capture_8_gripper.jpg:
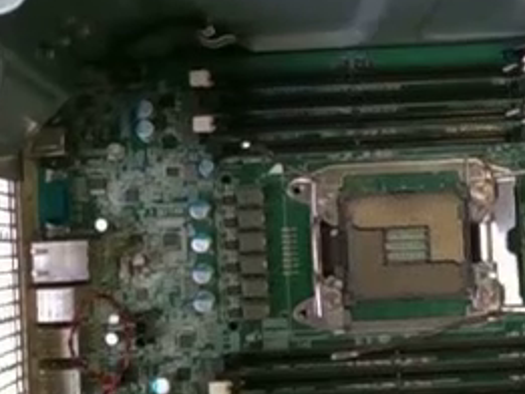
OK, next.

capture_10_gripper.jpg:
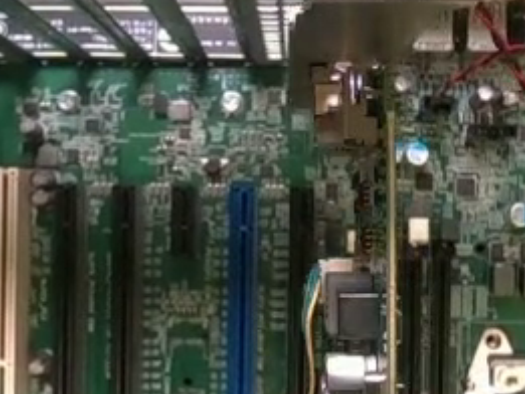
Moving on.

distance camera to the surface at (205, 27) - 0.230 m
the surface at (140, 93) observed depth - 0.286 m
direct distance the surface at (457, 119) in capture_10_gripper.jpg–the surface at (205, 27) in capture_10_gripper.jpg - 0.101 m
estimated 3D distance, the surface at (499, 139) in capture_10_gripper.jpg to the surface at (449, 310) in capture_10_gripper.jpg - 0.062 m
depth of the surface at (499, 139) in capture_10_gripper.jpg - 0.277 m
